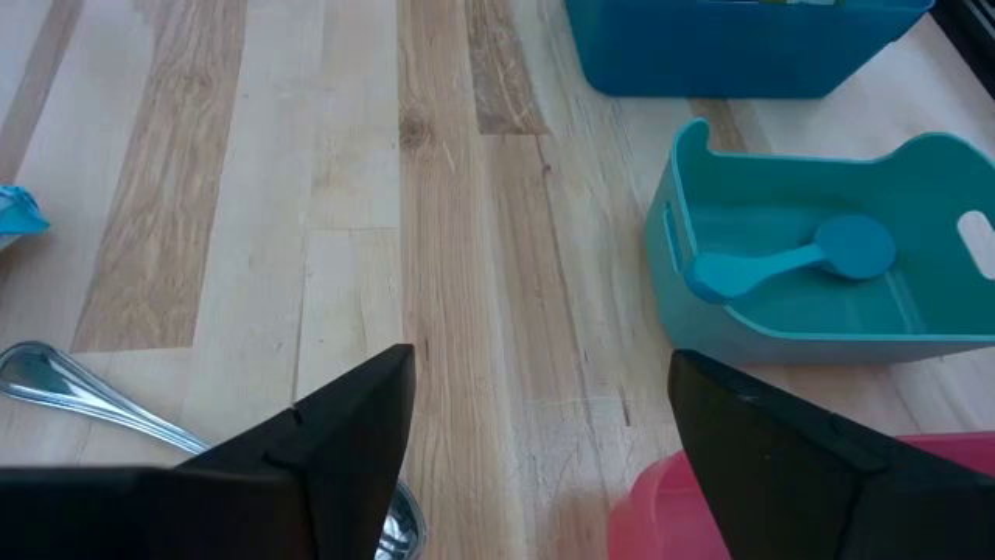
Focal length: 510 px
Q: Work out how much the end effector should move sideways and vertically to point at the silver spoon at <47, 380>.
(A) left: 18.6 centimetres, then up: 4.9 centimetres
(B) left: 18.6 centimetres, then down: 4.9 centimetres
(C) right: 18.6 centimetres, then up: 4.9 centimetres
(D) right: 18.6 centimetres, then down: 4.9 centimetres
A: (B)
Q: Report the distance the silver spoon at <47, 380> lies ahead of the fingertips along the gripper's heading.
(A) 13.9 centimetres
(B) 7.2 centimetres
(C) 26.8 centimetres
(D) 51.6 centimetres
A: (B)
Q: How far do I need to slide sideways to line up with the scoop at <851, 248>?
(A) right: 16.9 centimetres
(B) left: 16.9 centimetres
A: (A)
Q: At what distance from the camera does the scoop at <851, 248> appear?
(A) 25.5 centimetres
(B) 50.3 centimetres
(C) 13.0 centimetres
A: (A)
